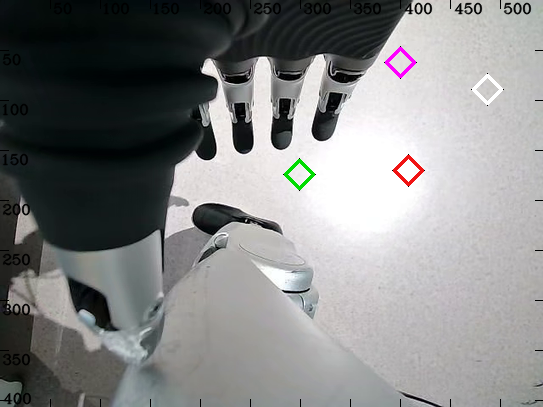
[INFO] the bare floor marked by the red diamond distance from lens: 601 millimetres
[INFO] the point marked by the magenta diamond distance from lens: 593 millimetres
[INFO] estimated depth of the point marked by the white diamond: 596 millimetres
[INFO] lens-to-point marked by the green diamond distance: 596 millimetres
